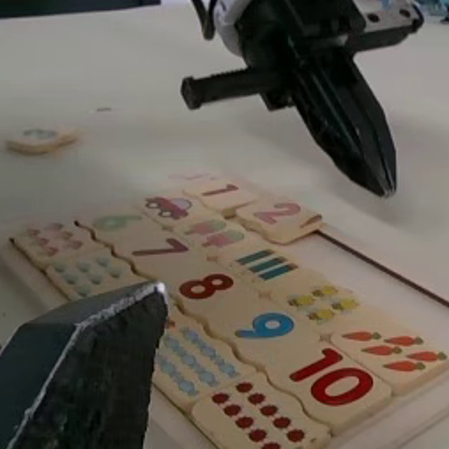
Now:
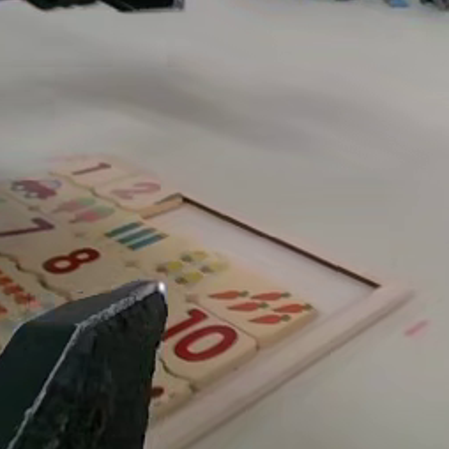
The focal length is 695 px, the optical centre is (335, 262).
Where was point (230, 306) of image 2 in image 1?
[364, 348]
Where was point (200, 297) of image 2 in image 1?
[334, 337]
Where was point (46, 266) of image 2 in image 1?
[183, 290]
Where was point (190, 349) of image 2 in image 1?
[327, 391]
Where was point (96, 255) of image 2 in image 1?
[229, 282]
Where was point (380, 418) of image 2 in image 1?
out of view
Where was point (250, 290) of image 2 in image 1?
[382, 333]
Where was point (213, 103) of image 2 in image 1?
hidden
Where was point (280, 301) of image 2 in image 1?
[413, 347]
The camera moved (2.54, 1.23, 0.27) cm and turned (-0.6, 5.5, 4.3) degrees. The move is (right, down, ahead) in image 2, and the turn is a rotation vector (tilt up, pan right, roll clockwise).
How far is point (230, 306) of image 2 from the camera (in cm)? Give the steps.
Same point in image 1: (364, 348)
Lens distortion: small
Corrected for the turn = (364, 348) rotated by (0.6, -5.5, -4.3) degrees = (303, 341)
Disparity in x = 303 − 230 = 73 px
Pixels from centre = 303 − 335 = -32 px
Depth = (focal length × move right − pixels from centre × move ahead) / disparity = (695 × 2.54 − (-32) × 0.27) / 73 = (1765.3 − (-8.64)) / 73 = 1773.94 / 73 = 24.3 cm
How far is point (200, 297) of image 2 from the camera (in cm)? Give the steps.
Same point in image 1: (334, 337)
Lens distortion: small
Corrected for the turn = (334, 337) rotated by (0.6, -5.5, -4.3) degrees = (273, 332)
Disparity in x = 273 − 200 = 73 px
Pixels from centre = 273 − 335 = -62 px
Depth = (focal length × move right − pixels from centre × move ahead) / disparity = (695 × 2.54 − (-62) × 0.27) / 73 = (1765.3 − (-16.74)) / 73 = 1782.04 / 73 = 24.4 cm
